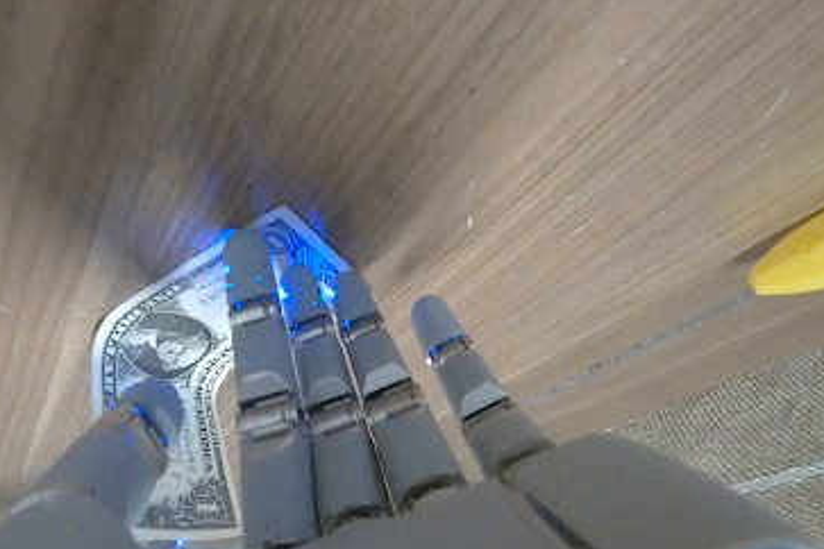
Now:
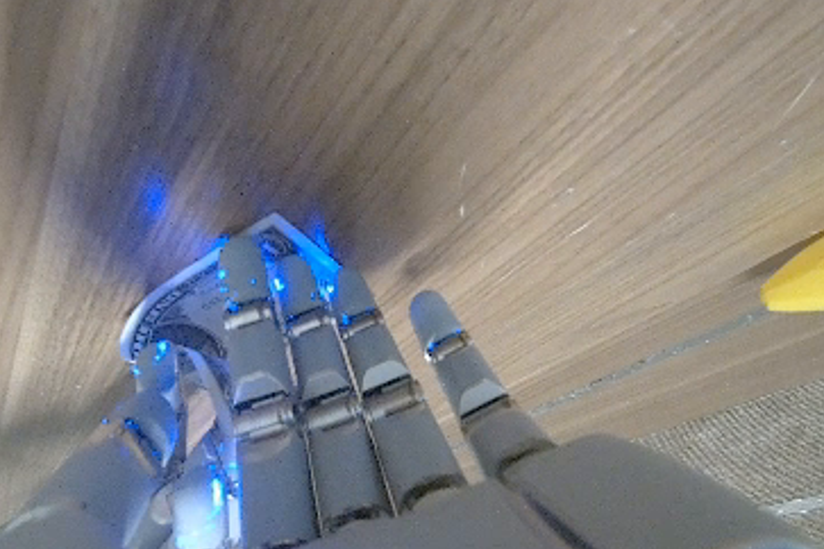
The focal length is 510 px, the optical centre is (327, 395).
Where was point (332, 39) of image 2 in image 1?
[357, 85]
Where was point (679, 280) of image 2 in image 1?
[672, 270]
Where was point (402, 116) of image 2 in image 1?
[418, 145]
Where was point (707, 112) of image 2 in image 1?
[691, 123]
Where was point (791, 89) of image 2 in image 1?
[767, 99]
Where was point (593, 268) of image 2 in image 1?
[591, 265]
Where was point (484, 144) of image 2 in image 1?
[491, 163]
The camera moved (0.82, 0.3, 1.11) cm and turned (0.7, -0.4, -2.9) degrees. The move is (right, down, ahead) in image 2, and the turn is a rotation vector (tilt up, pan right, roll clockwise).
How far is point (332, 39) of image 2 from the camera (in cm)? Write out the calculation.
Same point in image 1: (357, 85)
Lens distortion: small, but non-square pixels can throw off triangulation
Depth ~ 8.8 cm
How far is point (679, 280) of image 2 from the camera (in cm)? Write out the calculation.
Same point in image 1: (672, 270)
Lens distortion: small, but non-square pixels can throw off triangulation
Depth ~ 17.4 cm
